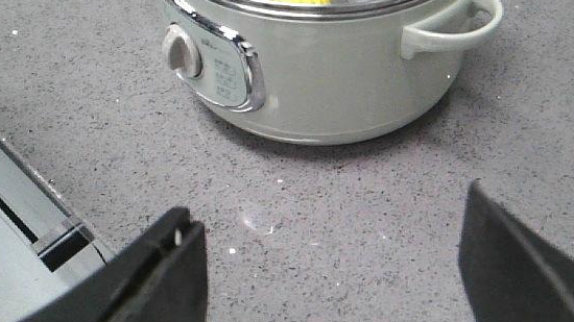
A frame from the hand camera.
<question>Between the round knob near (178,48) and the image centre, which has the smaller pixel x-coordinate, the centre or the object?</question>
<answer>The object.</answer>
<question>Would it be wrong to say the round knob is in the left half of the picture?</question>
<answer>No.</answer>
